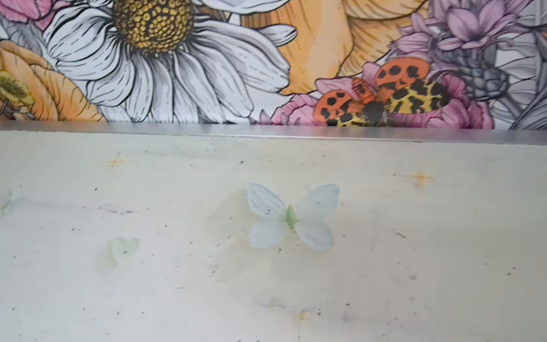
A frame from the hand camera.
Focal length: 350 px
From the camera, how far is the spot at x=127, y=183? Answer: It's 429mm away.
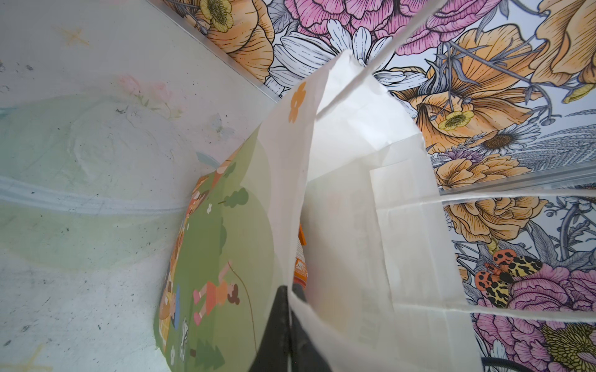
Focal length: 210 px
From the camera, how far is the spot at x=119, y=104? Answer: It's 269mm away.
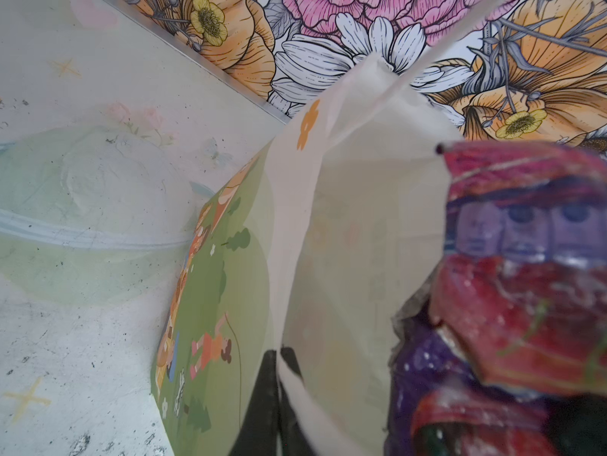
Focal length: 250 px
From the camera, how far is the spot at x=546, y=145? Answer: It's 67mm away.
